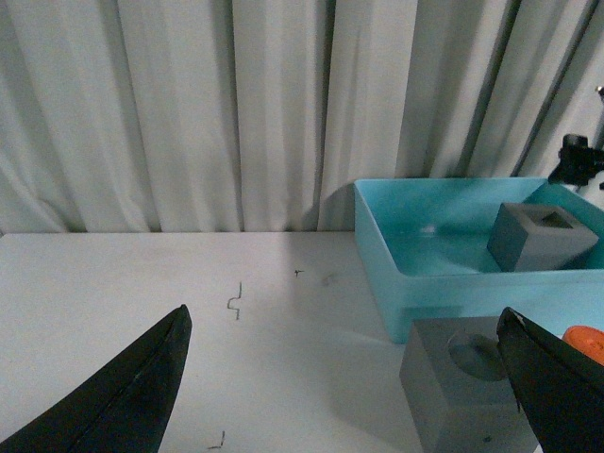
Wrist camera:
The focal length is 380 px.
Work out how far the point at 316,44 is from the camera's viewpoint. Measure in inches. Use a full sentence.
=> The range from the camera to the point at 316,44 is 18.6 in.
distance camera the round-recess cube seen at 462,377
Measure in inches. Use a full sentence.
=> Seen from the camera, the round-recess cube seen at 462,377 lies at a depth of 11.3 in.
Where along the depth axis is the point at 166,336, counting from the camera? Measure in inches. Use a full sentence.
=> The point at 166,336 is at a depth of 3.3 in.
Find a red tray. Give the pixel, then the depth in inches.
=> I can't see the red tray here.
